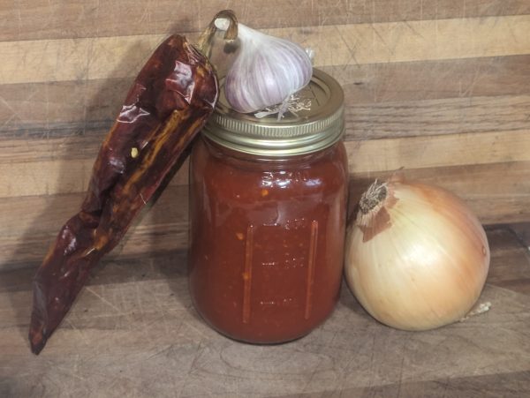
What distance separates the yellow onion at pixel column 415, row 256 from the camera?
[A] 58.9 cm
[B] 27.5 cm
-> A
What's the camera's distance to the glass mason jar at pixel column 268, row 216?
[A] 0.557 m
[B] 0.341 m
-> A
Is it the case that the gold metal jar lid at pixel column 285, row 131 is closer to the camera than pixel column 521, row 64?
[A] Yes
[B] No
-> A
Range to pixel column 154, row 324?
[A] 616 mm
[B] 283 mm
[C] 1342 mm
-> A
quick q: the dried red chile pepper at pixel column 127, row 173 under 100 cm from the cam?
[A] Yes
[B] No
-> A
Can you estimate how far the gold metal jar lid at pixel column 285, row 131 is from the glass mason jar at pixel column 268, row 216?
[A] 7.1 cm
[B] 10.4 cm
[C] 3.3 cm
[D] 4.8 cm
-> D
